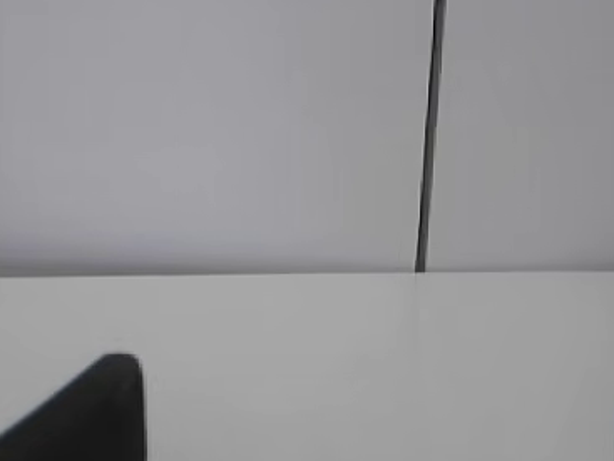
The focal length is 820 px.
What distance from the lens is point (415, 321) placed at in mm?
590

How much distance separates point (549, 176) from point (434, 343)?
0.166 m

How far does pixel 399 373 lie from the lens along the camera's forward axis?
54.1 centimetres

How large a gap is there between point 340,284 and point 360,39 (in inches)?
7.35

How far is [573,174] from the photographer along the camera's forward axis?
62.6cm

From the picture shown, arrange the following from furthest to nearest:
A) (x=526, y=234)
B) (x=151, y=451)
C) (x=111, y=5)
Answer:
(x=526, y=234) > (x=111, y=5) > (x=151, y=451)

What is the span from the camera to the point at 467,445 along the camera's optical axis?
1.590 feet

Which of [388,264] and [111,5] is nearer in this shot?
[111,5]

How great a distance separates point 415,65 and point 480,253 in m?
0.169

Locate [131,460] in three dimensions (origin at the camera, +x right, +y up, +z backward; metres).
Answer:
(-0.024, -0.031, -0.117)

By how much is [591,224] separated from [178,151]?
1.082 ft

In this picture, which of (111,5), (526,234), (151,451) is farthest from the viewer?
(526,234)

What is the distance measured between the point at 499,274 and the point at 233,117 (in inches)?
9.55

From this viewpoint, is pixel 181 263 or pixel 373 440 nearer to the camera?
pixel 373 440

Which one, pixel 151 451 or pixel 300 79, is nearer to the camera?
pixel 151 451

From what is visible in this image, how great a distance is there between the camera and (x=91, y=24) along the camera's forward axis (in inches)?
22.17

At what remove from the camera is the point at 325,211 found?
2.090 feet

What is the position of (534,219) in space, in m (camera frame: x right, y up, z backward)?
(0.181, 0.008, -0.645)

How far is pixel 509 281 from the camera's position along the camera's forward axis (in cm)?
64.1

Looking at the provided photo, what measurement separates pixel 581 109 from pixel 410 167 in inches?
5.32

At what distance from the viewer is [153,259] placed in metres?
0.656

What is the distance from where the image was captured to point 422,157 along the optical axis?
616mm

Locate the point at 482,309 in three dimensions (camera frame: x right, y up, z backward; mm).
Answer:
(130, -59, -607)
